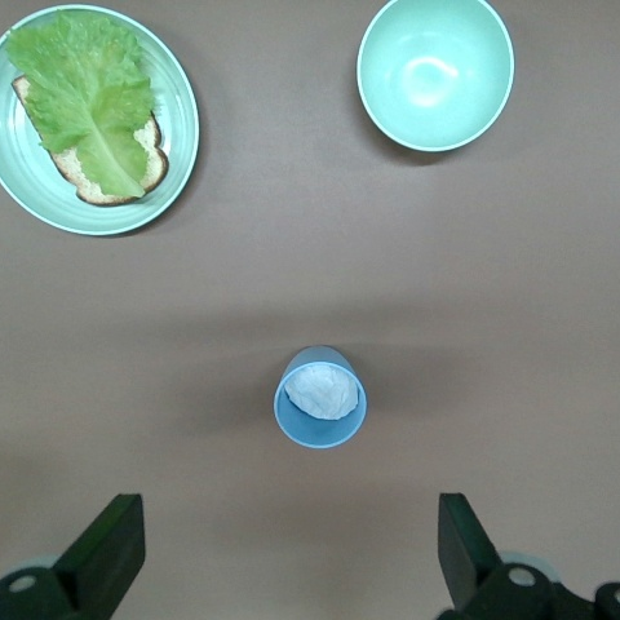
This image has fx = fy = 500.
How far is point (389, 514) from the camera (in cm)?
56.7
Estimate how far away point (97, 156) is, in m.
0.45
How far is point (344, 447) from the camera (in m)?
0.55
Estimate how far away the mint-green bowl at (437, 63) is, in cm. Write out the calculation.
Real span ≈ 13.6 cm
Opposite edges: (357, 75), (513, 75)
Apparent span = 513 - 357 = 156 px
Depth = focal length · real span / apparent span = 500 · 13.6 / 156 = 43.6 cm
